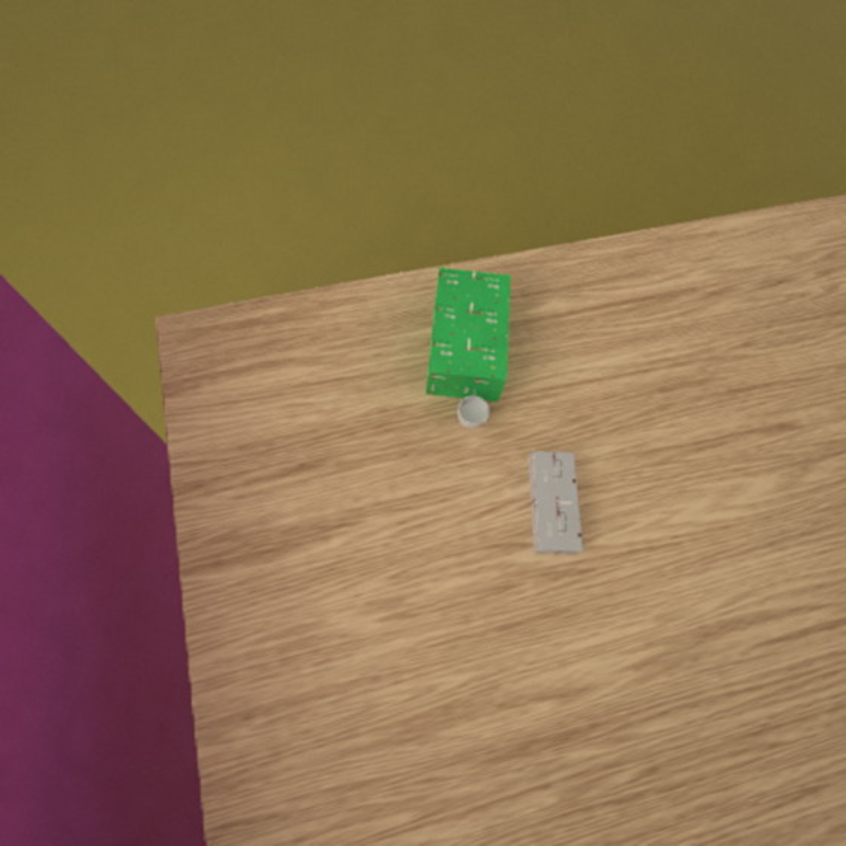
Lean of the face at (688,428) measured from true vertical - 90 degrees
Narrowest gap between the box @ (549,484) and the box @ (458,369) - 8.4 centimeters
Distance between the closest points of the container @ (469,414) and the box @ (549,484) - 7.0 centimeters
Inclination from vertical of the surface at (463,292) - 90 degrees
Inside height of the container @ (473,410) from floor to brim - 1.6 centimeters
